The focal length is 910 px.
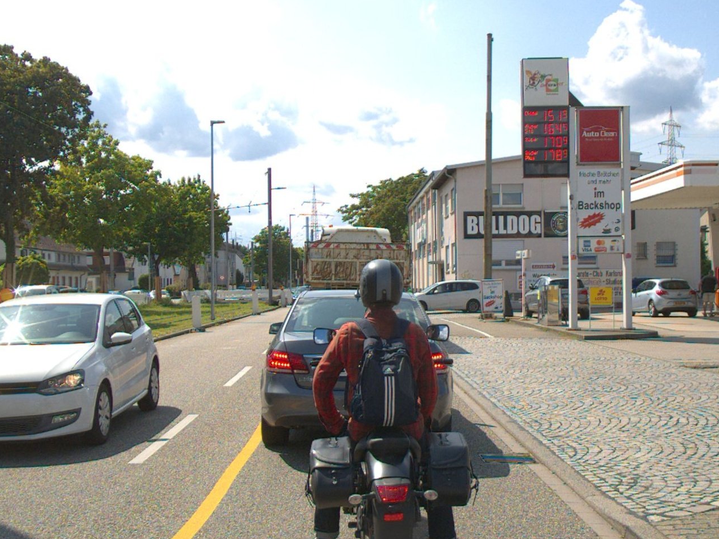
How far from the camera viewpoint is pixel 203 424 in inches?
399

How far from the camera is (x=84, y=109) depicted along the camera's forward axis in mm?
42423

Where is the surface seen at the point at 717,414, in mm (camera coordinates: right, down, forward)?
(3872, 1495, 9765)

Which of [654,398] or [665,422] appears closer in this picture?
[665,422]

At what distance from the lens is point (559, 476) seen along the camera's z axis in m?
7.42

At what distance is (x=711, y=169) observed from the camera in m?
28.5

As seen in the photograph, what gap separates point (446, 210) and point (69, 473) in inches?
1939

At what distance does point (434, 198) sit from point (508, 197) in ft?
33.8

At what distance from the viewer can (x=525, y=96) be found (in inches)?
1001

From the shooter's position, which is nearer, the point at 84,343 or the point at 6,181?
the point at 84,343

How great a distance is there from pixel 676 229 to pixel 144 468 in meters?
57.0

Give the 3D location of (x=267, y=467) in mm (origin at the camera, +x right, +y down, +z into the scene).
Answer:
(-786, 1604, 7727)

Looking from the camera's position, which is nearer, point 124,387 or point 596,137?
point 124,387

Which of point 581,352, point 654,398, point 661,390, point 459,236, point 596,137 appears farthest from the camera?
point 459,236

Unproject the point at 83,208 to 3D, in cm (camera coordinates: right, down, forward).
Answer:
(-1626, -341, 5413)

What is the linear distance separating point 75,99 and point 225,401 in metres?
32.2

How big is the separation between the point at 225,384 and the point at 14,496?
24.1ft

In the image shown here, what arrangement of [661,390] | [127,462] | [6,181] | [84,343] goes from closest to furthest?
[127,462] → [84,343] → [661,390] → [6,181]

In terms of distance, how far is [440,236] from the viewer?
195 feet

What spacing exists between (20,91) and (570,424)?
114 feet

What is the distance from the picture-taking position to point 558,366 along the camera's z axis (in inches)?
634

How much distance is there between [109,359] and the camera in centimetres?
945

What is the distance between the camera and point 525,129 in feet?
83.8
